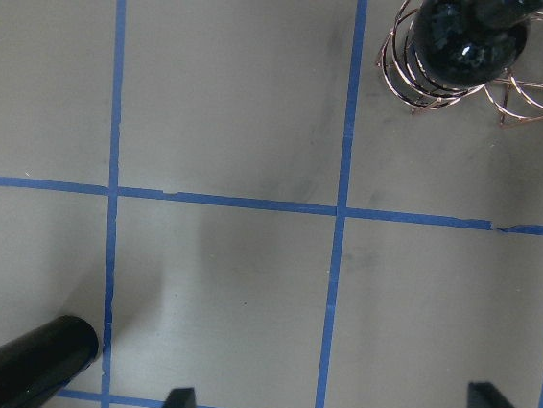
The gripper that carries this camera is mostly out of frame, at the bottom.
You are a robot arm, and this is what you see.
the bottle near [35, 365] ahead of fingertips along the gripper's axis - 230 mm
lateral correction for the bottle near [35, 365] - left
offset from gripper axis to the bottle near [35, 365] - 246 mm left, 84 mm down
